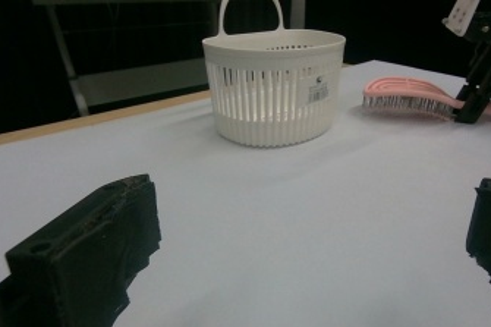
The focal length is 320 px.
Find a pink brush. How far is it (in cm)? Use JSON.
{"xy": [400, 94], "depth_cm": 41.3}
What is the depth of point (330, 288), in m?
0.19
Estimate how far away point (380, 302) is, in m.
0.18
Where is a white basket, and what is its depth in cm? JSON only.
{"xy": [271, 69], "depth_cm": 29.5}
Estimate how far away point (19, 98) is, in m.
1.42
